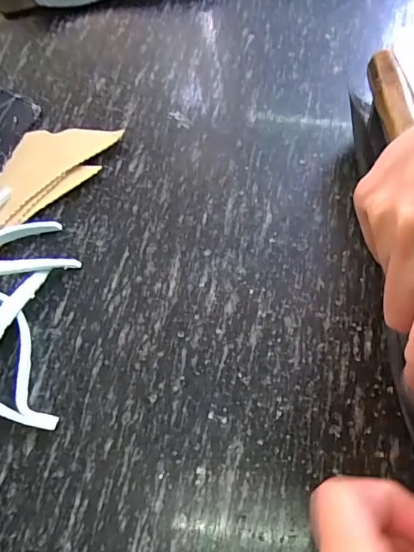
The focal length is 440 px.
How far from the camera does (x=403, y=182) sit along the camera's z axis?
165 millimetres

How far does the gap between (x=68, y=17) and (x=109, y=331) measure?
294 mm

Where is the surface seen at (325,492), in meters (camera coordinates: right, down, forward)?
(0.043, 0.077, 0.150)

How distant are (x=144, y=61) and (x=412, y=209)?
285mm

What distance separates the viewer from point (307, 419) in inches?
8.69

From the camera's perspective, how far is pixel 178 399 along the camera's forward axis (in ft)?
0.779

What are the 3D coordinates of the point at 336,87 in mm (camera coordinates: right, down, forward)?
(97, -138, 321)

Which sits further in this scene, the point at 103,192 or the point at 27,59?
the point at 27,59

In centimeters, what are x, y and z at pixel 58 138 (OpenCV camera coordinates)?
(-10.2, -9.7, 33.8)

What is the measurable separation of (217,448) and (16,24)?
389 millimetres

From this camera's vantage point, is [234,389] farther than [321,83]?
No

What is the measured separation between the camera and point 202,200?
0.965 feet

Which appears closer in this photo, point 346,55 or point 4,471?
point 4,471

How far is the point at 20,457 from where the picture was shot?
23.8 cm

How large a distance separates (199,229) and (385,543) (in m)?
0.200

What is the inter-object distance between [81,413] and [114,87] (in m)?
0.244

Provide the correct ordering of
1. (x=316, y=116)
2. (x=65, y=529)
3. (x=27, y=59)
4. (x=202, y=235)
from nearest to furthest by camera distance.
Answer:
(x=65, y=529), (x=202, y=235), (x=316, y=116), (x=27, y=59)

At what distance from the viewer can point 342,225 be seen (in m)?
0.269

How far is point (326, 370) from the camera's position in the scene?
230 mm

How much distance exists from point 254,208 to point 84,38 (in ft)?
0.733

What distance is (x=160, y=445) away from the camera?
22.8 centimetres

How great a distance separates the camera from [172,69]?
0.356 meters

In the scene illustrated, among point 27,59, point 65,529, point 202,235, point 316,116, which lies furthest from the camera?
point 27,59
